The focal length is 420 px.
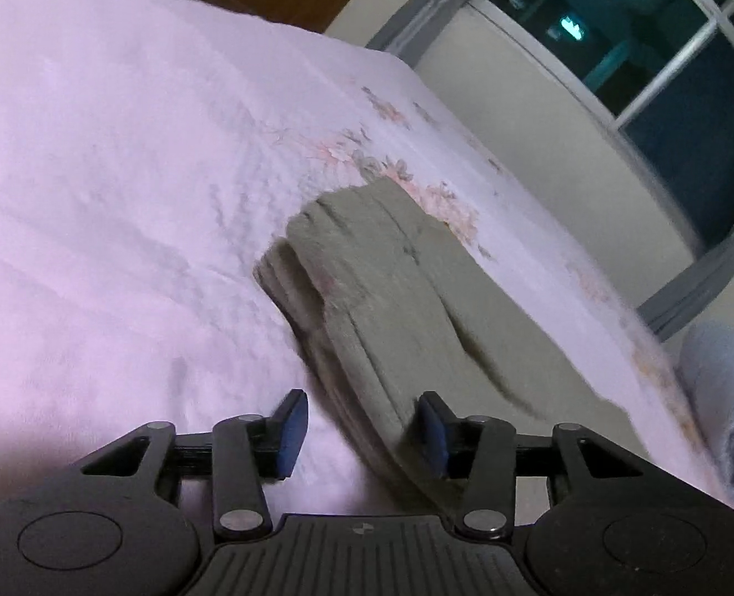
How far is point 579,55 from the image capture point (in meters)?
1.398

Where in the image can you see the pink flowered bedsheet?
(86, 195)

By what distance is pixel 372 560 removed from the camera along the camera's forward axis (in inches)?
2.10

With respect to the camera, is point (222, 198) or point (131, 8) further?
point (131, 8)

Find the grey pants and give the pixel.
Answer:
[397, 295]

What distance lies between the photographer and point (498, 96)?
151.5 centimetres

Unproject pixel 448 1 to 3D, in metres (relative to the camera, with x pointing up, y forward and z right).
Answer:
(1.139, 1.282, 0.316)

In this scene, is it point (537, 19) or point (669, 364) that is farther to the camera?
point (537, 19)

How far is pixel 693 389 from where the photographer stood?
103.4 centimetres

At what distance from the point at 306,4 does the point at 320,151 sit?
1.716m

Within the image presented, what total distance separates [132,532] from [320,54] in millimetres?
611

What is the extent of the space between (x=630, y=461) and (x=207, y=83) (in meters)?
0.301

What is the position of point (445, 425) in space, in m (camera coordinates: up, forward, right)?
(-0.035, 0.111, 0.022)

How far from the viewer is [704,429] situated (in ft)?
2.897

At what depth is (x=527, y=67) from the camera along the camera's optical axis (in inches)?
56.80

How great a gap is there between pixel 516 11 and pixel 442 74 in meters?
0.470

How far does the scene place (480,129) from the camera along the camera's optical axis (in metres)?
1.584

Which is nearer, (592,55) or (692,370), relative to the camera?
(692,370)

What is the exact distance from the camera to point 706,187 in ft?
4.660
